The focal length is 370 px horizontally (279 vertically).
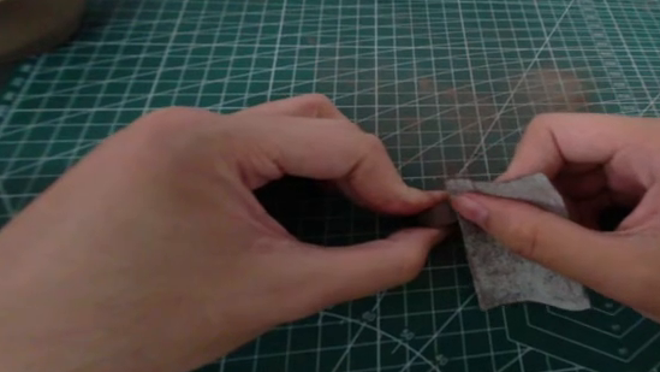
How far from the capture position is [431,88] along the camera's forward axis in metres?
0.182

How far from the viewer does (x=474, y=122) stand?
0.557 feet

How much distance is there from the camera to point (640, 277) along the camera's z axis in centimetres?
8.7

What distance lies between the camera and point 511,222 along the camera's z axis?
0.113 meters

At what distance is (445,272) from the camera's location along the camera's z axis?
0.150 meters

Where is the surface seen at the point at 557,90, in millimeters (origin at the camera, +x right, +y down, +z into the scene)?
(115, -65, 167)

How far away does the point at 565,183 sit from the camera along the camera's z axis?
0.125m

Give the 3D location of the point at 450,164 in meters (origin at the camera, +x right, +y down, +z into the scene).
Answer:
(0.053, -0.012, 0.165)

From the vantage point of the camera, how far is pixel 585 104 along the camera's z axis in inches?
6.35

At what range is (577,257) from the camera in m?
0.098

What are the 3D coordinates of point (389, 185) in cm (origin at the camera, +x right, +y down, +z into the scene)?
(1.9, 0.0, 12.7)

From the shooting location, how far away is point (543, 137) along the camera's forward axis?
4.23 inches
